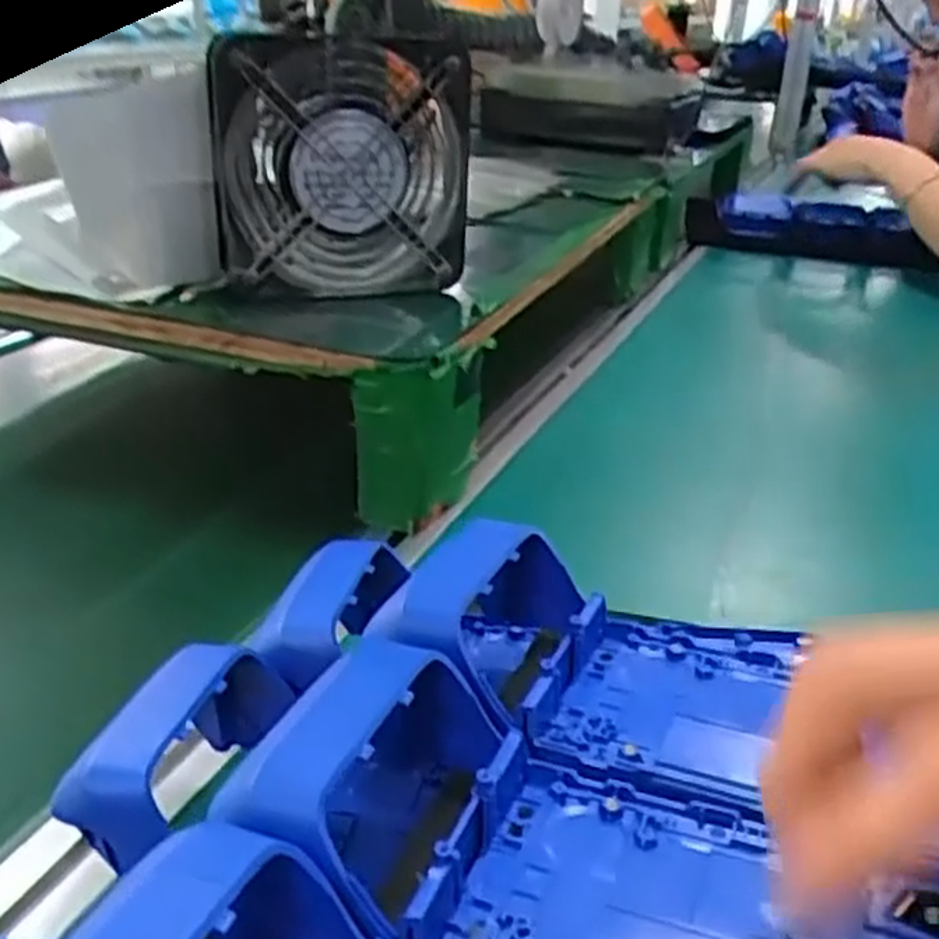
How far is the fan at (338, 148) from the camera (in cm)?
57.9
